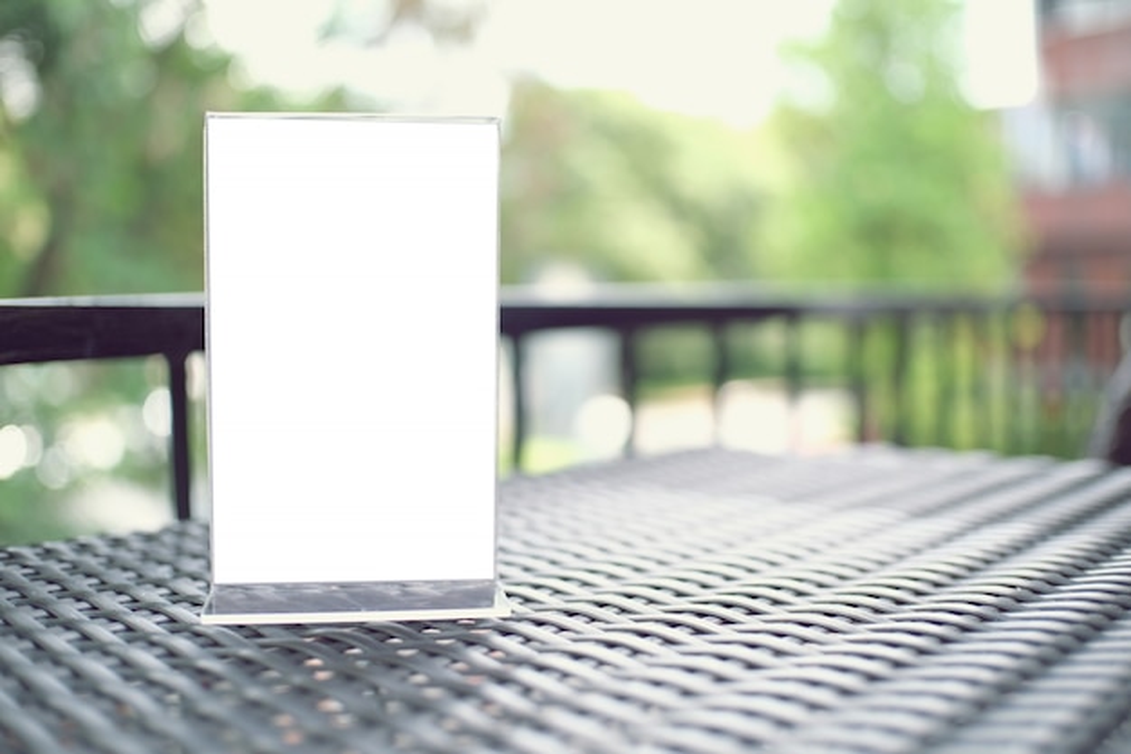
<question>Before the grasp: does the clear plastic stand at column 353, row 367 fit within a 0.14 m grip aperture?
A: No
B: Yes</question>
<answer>B</answer>
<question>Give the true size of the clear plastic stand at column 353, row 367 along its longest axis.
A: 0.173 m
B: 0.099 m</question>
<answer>A</answer>
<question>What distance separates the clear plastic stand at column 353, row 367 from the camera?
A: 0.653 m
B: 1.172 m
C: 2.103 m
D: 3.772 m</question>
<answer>A</answer>
